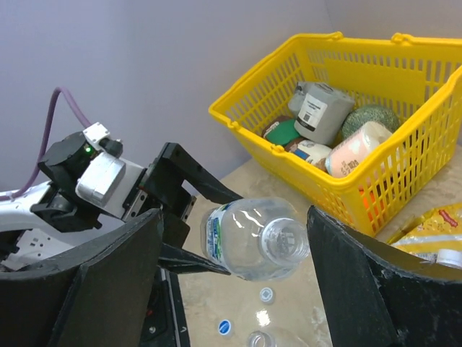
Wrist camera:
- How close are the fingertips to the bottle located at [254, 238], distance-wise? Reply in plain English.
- 0.064 m from the fingertips.
